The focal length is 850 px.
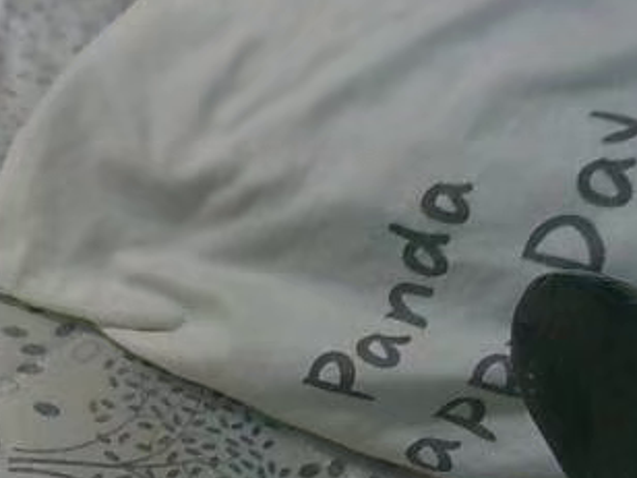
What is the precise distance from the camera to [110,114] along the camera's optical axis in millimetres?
298

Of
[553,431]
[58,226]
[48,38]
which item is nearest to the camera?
[553,431]

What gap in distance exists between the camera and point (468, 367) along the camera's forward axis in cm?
27.0

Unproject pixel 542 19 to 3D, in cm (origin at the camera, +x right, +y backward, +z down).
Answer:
(7.3, -28.8, -7.2)

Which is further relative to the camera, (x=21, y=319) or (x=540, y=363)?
(x=21, y=319)

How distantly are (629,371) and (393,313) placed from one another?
7.65 inches

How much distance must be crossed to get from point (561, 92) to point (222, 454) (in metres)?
0.161

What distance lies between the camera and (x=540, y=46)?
0.927ft

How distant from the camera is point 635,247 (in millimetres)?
264

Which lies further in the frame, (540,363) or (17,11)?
(17,11)

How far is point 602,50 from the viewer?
11.16 inches

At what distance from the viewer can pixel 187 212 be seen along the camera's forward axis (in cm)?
29.5

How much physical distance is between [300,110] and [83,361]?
4.60 inches

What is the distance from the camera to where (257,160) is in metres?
0.285

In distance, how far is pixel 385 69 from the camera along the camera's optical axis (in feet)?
0.927

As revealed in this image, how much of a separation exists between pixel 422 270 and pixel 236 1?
119 millimetres

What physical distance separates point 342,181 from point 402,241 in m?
0.027

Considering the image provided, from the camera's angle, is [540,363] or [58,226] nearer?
[540,363]

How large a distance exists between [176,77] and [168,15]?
27 millimetres

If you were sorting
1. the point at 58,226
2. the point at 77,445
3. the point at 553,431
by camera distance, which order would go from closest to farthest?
the point at 553,431, the point at 77,445, the point at 58,226

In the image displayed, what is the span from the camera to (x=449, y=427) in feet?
0.910

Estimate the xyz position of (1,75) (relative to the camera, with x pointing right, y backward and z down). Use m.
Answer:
(-0.158, -0.404, -0.082)

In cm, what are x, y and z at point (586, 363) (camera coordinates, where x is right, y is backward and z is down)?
(2.8, -9.2, 1.3)
